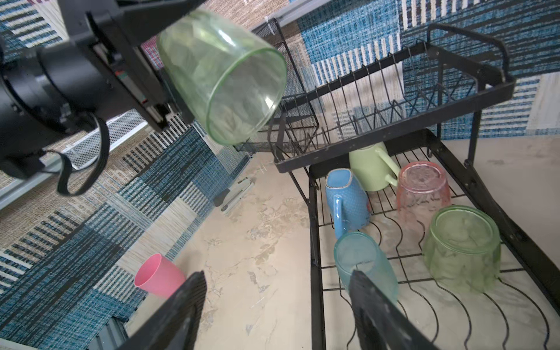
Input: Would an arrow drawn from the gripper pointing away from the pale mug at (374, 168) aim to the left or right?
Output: left
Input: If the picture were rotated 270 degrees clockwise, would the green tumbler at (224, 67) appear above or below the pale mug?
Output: below
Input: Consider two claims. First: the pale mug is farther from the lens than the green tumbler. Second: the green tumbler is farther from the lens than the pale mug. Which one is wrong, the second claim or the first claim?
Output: the second claim
